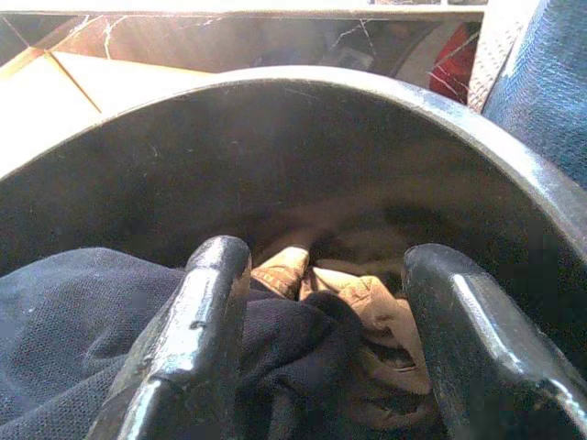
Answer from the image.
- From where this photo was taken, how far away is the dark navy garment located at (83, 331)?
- Its depth is about 12.0 cm.
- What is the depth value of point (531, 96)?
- Looks like 20.7 cm.
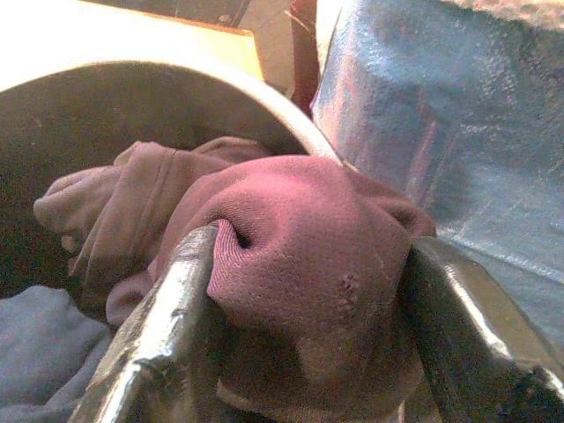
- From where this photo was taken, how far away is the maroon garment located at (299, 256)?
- Its depth is about 6.6 cm.
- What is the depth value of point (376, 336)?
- Looks like 8.0 cm.
